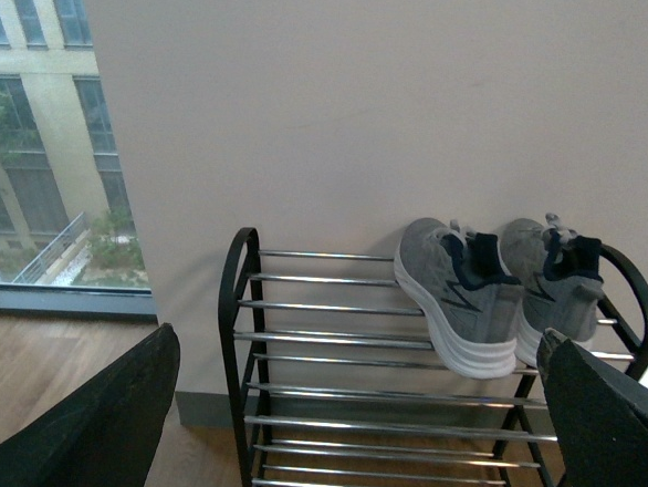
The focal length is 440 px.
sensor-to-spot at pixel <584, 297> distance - 435 mm
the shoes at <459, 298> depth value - 450 mm
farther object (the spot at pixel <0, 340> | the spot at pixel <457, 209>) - the spot at pixel <0, 340>
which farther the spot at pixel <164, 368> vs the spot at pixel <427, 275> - the spot at pixel <427, 275>
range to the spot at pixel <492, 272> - 449 mm
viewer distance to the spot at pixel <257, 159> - 597 mm
